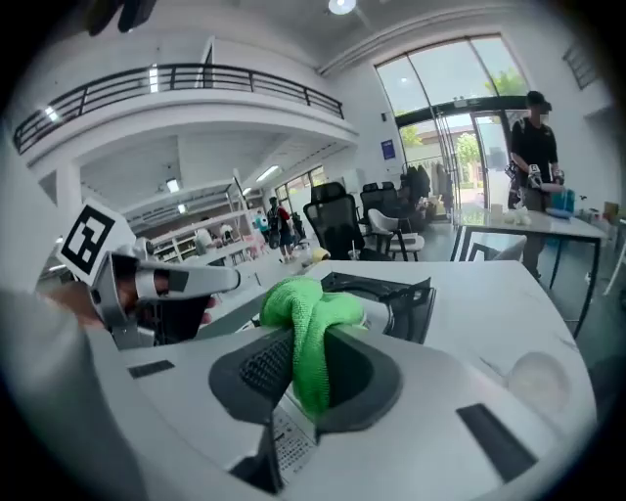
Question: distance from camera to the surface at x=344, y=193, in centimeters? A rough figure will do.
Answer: 132 cm

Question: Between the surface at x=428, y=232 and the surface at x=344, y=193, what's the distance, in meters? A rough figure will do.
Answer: 2.51 m

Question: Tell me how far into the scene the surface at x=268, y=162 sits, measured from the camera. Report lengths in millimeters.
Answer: 3556 mm

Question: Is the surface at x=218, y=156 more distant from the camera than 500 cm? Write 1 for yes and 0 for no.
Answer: 0

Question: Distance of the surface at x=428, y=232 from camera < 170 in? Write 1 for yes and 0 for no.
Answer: 1

